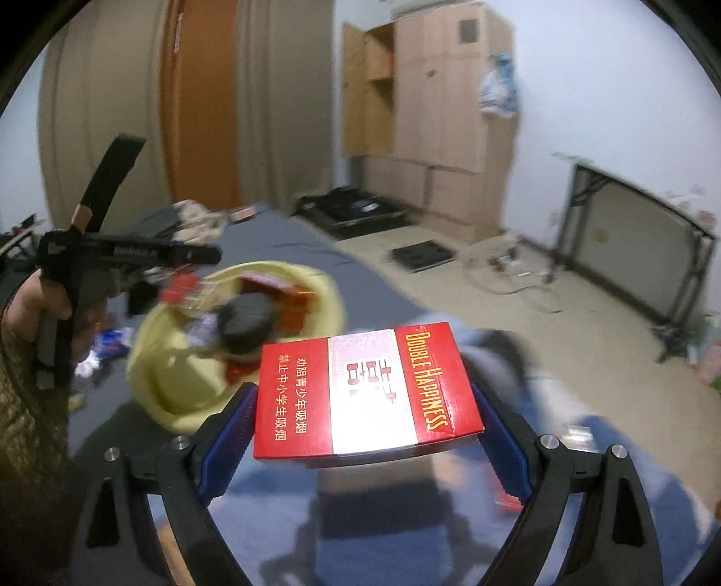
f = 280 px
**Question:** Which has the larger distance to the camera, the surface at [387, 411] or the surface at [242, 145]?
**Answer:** surface at [242, 145]

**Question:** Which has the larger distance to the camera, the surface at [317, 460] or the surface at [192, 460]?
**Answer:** surface at [317, 460]

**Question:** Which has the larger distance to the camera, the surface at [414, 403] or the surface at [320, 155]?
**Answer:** surface at [320, 155]

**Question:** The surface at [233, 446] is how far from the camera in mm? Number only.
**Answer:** 81

